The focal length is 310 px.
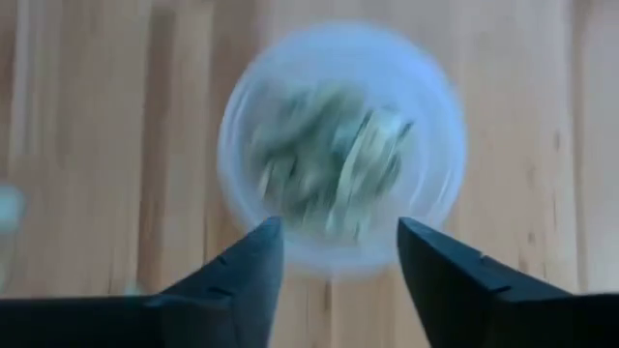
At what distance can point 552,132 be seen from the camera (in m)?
0.234

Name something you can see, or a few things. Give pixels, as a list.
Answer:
- cup (338, 154)

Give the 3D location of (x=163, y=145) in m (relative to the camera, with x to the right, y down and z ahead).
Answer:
(-0.104, -0.021, 0.220)

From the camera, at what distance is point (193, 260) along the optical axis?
213 mm

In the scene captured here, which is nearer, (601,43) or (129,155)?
(129,155)

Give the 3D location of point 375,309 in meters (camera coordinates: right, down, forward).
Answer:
(0.044, 0.093, 0.216)

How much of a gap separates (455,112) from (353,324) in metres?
0.169

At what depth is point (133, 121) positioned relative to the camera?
220mm

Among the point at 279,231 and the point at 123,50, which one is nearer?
the point at 279,231

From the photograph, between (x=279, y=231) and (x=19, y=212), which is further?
(x=19, y=212)

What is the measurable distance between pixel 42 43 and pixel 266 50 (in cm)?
16.0

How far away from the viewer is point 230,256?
0.076 metres

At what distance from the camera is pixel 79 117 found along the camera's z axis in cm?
21.9

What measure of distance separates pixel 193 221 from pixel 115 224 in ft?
0.174

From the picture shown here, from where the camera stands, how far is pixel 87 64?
0.222 m

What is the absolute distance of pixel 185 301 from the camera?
42mm

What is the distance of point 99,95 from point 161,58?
0.050 metres

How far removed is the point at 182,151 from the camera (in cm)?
22.0
